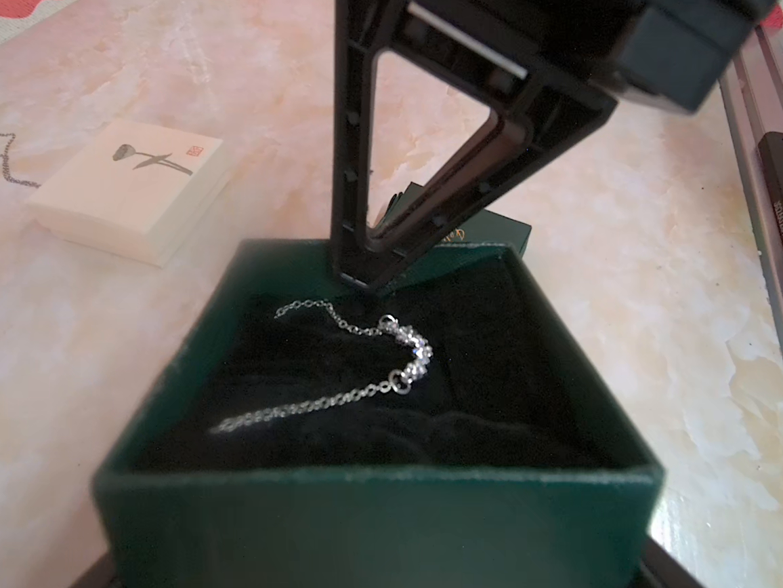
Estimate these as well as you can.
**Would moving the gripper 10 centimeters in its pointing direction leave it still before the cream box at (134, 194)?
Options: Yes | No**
Yes

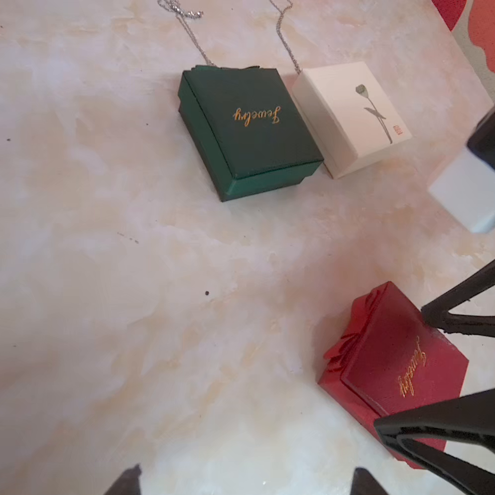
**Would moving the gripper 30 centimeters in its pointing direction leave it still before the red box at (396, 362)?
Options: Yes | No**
No

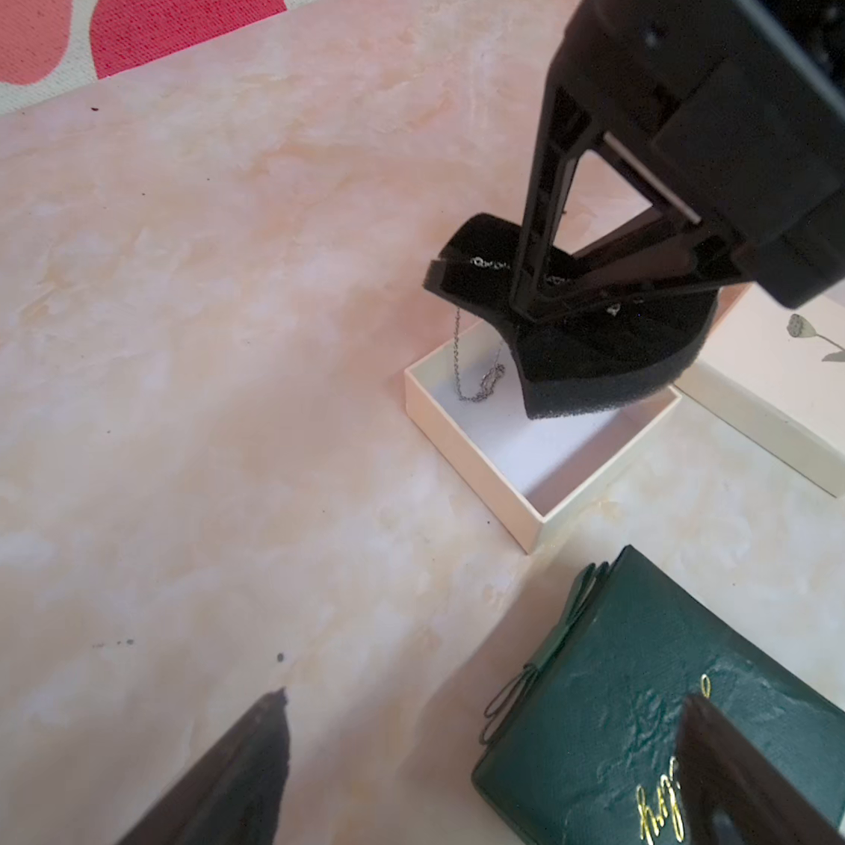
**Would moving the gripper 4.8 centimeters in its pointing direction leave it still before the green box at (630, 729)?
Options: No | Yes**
No

